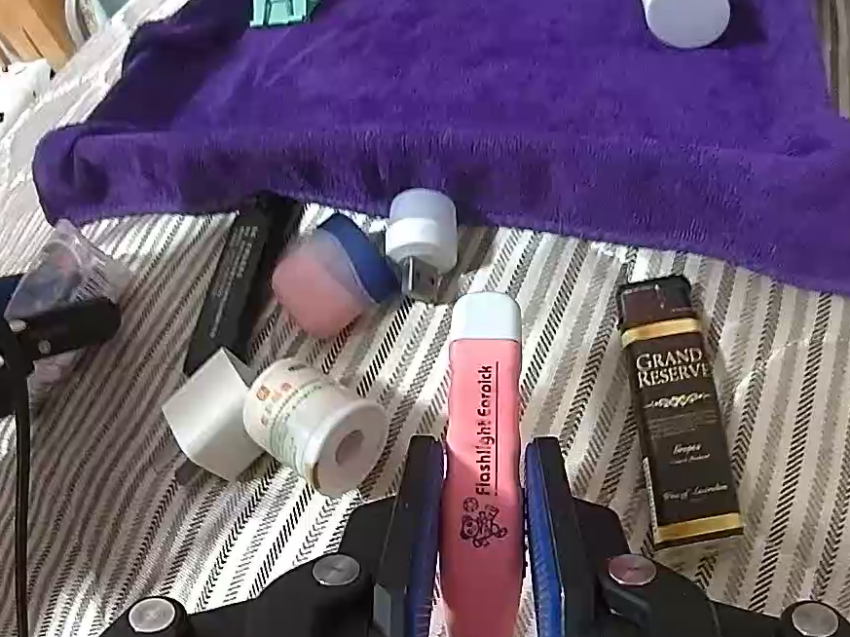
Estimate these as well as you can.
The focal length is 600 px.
If this photo were flipped upside down, would the white tape roll located at (315, 419) appear below the small white plug located at (418, 239)?
(A) no
(B) yes
A
Plotting raw top-origin pixel (x, y) centers on a standard y-up chart, which point sits nearer the chart's bottom, the white tape roll located at (315, 419) or the small white plug located at (418, 239)?
(A) the white tape roll
(B) the small white plug
B
